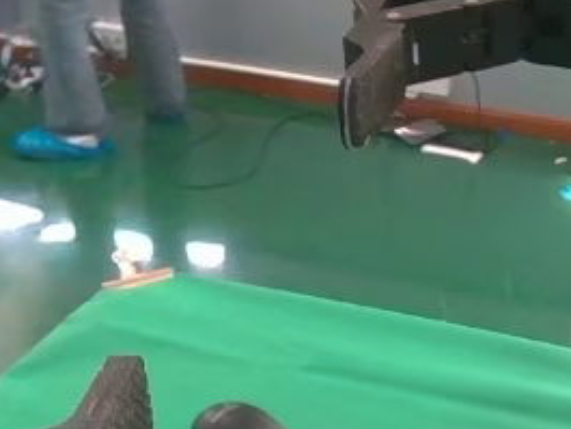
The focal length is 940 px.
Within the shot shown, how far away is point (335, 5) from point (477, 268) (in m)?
1.328

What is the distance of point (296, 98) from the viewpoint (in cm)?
370.7

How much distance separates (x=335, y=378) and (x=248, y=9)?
116.20 inches

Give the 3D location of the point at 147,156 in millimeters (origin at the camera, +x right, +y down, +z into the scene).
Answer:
(-452, -187, 3285)

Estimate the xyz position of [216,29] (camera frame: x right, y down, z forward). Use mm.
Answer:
(-248, -695, 3742)

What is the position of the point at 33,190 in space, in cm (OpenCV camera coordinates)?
(-77.2, -6.4, 305.8)

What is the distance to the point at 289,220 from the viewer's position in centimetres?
283.2

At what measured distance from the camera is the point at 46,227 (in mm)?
2837

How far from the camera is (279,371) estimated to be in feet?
2.803

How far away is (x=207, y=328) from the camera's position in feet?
3.019

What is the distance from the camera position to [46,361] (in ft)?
2.863

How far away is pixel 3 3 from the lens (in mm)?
4182

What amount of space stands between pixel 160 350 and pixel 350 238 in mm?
1872

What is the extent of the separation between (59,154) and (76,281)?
85.8 centimetres

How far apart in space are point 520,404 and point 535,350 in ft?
0.289

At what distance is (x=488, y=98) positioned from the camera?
3.486 meters

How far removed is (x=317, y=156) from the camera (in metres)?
3.274
